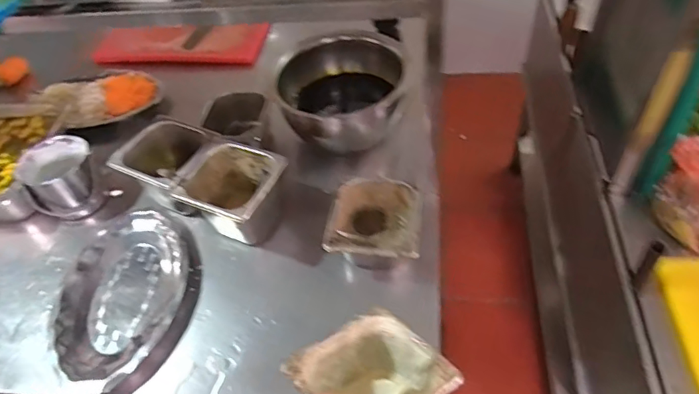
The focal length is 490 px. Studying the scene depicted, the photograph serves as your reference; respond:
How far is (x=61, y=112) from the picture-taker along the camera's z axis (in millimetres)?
1225

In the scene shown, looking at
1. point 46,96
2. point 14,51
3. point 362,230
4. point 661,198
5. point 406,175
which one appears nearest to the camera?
point 661,198

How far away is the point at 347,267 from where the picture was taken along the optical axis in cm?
98.4

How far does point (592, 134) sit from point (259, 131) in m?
0.73

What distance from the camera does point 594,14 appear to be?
1119 mm

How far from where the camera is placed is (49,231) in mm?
1084

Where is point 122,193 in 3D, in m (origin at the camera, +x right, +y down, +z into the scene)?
(-0.537, -0.009, 1.159)

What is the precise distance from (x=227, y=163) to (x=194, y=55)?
627 millimetres

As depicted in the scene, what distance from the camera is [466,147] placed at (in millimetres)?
2194

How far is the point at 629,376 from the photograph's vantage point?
0.80m

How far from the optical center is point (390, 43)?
1086 mm

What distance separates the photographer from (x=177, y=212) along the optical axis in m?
1.07

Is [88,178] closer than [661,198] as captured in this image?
No

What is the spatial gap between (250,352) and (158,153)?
1.615 feet

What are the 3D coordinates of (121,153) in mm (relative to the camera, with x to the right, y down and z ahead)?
(-467, -90, 1003)

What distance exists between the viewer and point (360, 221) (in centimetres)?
103.2

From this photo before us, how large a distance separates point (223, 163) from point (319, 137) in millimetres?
212

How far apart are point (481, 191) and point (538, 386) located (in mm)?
898

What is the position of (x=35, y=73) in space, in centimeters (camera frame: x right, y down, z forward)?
(-98.8, -38.9, 154.3)

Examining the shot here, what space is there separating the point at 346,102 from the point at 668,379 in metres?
0.86

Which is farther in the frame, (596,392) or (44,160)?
(44,160)

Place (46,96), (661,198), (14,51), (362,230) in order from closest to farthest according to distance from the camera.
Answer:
(661,198), (362,230), (46,96), (14,51)

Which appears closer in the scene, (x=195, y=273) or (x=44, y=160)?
(x=195, y=273)
